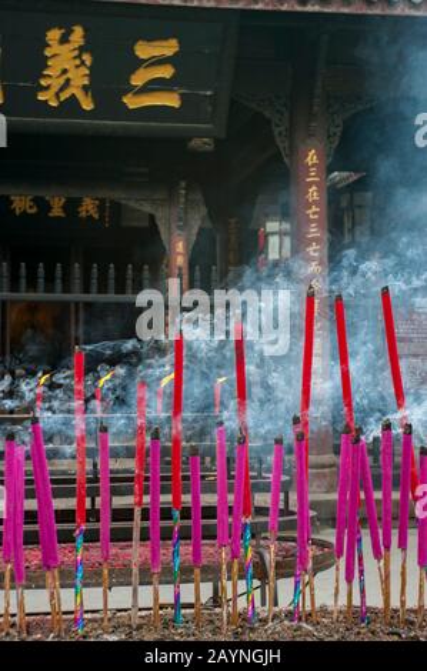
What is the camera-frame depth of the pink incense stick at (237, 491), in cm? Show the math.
Edges: (241, 437), (234, 559)
Real size across the line of sight ~ 37.0 cm
Size in pixels = sqrt((241 - 234)**2 + (559 - 437)**2) = 122 px
Focal length ~ 920 px
Distance = focal length * real size / size in pixels = 920 * 37.0 / 122 = 279.0 cm
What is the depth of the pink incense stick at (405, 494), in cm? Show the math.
Edges: (408, 423), (402, 550)
Real size across the line of sight ~ 38.9 cm
Size in pixels = sqrt((408 - 402)**2 + (550 - 423)**2) = 127 px
Distance = focal length * real size / size in pixels = 920 * 38.9 / 127 = 281.8 cm
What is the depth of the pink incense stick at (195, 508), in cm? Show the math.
Edges: (194, 449), (197, 568)
Real size across the line of sight ~ 35.5 cm
Size in pixels = sqrt((197 - 194)**2 + (568 - 449)**2) = 119 px
Distance = focal length * real size / size in pixels = 920 * 35.5 / 119 = 274.5 cm
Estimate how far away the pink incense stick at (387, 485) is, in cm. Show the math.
Edges: (387, 420), (386, 550)
Real size across the line of sight ~ 39.8 cm
Size in pixels = sqrt((387 - 386)**2 + (550 - 420)**2) = 130 px
Distance = focal length * real size / size in pixels = 920 * 39.8 / 130 = 281.7 cm
